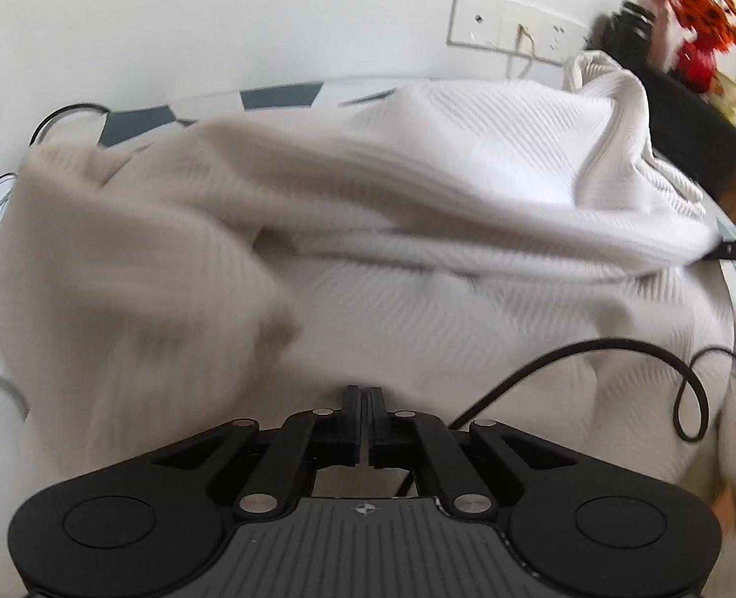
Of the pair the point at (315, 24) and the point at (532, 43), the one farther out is the point at (532, 43).
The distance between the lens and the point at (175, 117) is 0.350 meters.
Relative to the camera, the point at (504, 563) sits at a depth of 0.043 meters.
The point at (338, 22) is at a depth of 0.380 meters.
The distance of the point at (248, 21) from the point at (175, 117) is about 0.147 meters.
